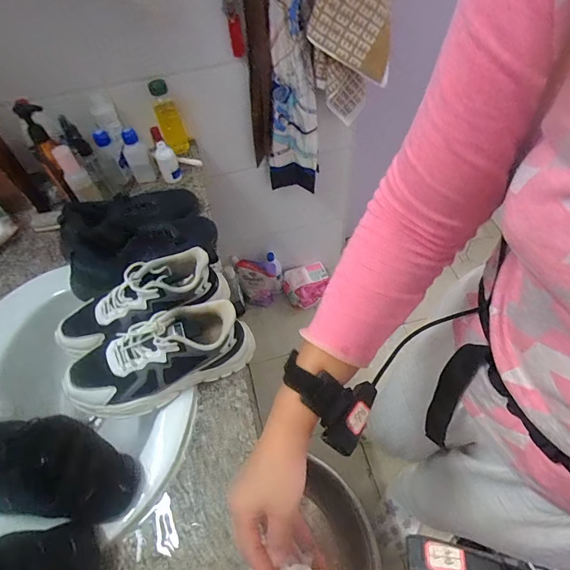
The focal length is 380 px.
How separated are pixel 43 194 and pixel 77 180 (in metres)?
0.111

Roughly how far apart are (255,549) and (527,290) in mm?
315

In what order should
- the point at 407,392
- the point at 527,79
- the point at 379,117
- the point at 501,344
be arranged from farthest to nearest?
the point at 379,117
the point at 407,392
the point at 501,344
the point at 527,79

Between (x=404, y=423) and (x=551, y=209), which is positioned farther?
(x=404, y=423)

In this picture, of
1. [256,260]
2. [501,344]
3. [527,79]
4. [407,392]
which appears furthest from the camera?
[256,260]

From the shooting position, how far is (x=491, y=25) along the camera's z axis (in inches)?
7.92

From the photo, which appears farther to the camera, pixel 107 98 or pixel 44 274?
pixel 107 98

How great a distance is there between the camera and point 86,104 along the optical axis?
913 mm

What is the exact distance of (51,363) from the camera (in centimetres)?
78.2

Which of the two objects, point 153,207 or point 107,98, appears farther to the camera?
point 107,98

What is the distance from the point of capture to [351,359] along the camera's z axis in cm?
35.1

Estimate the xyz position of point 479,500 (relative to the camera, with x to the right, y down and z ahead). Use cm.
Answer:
(26.1, 28.9, 51.4)

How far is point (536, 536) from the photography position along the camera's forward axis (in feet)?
1.431

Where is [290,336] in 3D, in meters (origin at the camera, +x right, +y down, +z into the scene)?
(0.024, 0.221, 1.636)

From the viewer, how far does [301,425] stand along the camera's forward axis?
34.4 centimetres

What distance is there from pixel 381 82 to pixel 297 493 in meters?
0.905

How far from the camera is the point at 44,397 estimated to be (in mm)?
777

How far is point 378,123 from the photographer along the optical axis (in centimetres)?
112.5

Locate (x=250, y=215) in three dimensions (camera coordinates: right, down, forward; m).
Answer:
(-0.117, -0.235, 1.302)

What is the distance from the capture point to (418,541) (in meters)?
0.310

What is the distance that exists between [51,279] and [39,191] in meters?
0.235

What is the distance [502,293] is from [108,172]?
0.846m

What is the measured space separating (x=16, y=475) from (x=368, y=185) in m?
1.185
